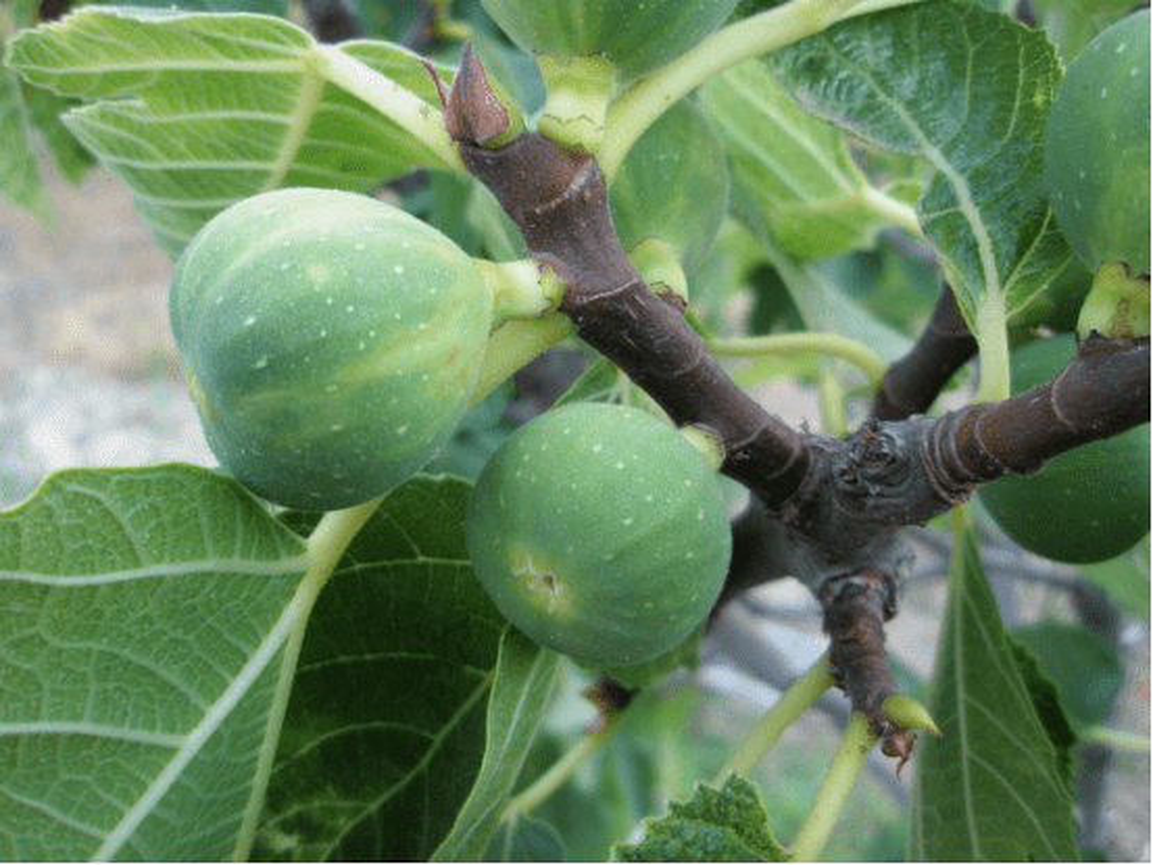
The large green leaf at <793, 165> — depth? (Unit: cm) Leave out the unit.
36.8
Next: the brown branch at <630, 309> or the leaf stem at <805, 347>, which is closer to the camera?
brown branch
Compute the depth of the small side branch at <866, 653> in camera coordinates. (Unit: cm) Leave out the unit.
26.3
